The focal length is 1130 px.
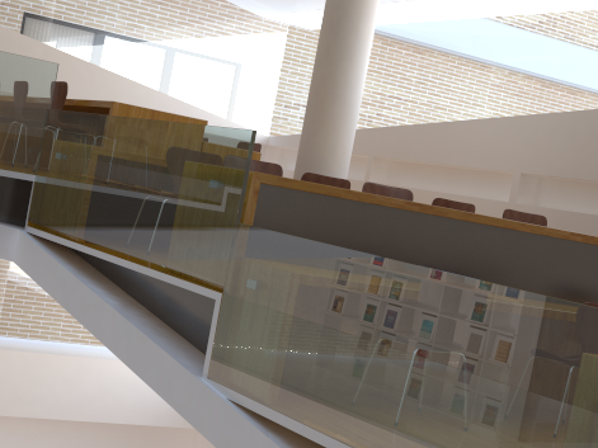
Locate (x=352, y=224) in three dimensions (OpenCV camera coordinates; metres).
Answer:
(0.27, 0.00, 5.76)

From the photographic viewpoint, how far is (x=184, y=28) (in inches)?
512

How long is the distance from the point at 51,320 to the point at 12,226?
5192 mm

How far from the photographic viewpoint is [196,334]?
19.7 feet

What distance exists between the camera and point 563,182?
31.3 ft

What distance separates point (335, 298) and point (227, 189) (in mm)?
1053

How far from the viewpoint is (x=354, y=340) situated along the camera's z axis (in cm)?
458

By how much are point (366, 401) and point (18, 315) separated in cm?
860

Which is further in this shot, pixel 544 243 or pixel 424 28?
pixel 424 28

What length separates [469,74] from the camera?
34.8 ft

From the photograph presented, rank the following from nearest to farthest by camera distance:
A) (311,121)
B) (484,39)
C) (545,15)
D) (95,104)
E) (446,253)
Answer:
(446,253) → (95,104) → (311,121) → (545,15) → (484,39)

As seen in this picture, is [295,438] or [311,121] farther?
[311,121]

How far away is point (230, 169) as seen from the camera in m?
5.51

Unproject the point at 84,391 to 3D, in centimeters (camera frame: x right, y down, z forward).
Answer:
(-243, 190, 1262)

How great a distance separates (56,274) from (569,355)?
13.1 ft

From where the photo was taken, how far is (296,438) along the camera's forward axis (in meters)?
4.98

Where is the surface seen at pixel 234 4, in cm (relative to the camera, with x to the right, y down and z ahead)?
(-77, -260, 1328)

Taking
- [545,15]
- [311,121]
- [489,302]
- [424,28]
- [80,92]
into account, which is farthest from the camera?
[80,92]

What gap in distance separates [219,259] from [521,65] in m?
5.35

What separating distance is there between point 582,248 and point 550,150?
295 cm

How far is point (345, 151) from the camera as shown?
29.5 feet

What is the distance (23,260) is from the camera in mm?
7351

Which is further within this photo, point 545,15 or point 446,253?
point 545,15
